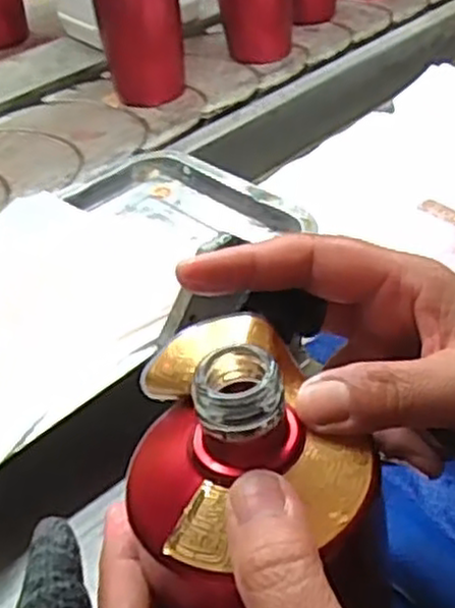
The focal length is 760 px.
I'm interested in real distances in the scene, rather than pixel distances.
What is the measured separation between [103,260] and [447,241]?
26.2 cm

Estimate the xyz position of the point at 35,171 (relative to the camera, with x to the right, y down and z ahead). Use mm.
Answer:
(-172, -121, 718)

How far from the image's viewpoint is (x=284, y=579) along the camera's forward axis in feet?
0.611

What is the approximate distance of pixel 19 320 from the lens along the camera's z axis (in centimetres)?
51.4

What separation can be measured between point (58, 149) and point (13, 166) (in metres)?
0.044

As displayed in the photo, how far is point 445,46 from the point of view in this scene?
2.986 ft

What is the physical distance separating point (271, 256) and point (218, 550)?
97 millimetres

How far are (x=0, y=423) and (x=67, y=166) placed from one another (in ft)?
1.097

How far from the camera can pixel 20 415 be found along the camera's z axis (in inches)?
17.26

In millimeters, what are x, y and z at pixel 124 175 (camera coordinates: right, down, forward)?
(-80, -103, 624)

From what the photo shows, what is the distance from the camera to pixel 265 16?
0.894m

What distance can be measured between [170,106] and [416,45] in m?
0.301

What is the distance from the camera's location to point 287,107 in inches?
29.08

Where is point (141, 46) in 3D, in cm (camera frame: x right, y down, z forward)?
(-8.5, -26.4, 79.5)

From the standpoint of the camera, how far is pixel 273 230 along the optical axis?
542 mm

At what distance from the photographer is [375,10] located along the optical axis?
0.925 meters

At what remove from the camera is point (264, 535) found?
0.196m

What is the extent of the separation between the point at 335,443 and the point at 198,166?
0.412 meters
